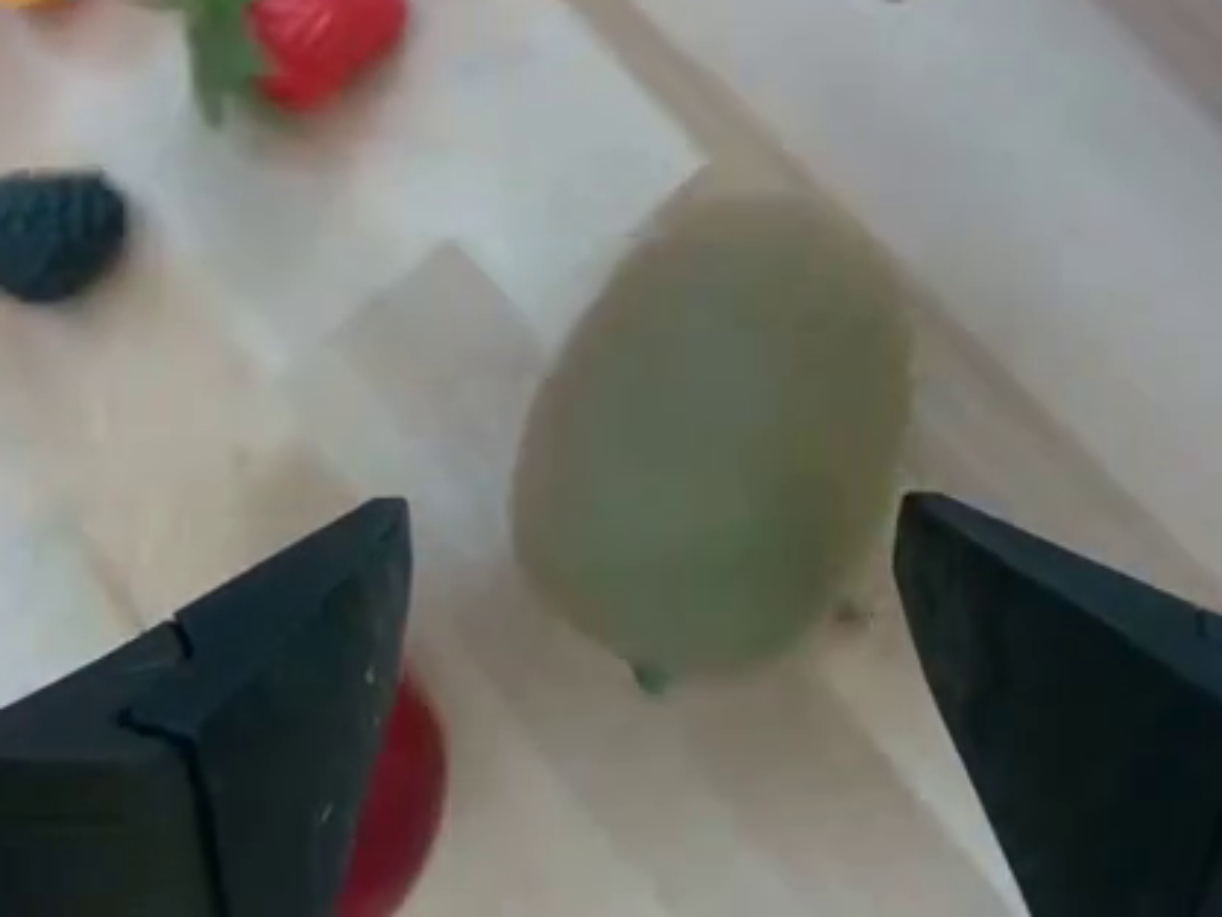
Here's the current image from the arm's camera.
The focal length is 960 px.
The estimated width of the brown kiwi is 63 mm.
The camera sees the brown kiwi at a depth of 156 mm.
